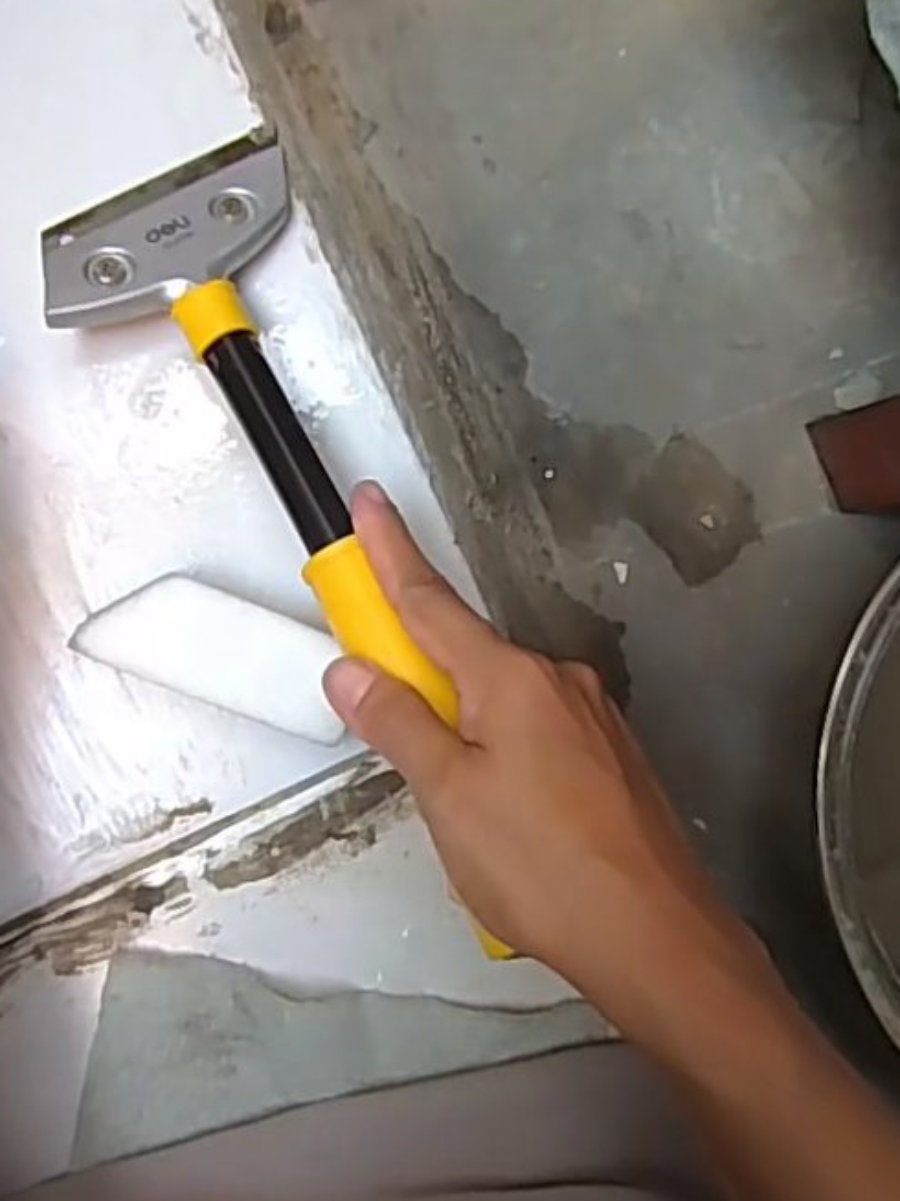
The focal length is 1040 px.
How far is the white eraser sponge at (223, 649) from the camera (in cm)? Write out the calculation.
Edge pixels: (76, 628), (344, 728)
Real size ~ 9.9 cm
Size in pixels = sqrt((344 - 76)**2 + (728 - 628)**2) = 286 px
Depth = focal length * real size / size in pixels = 1040 * 9.9 / 286 = 36.0 cm
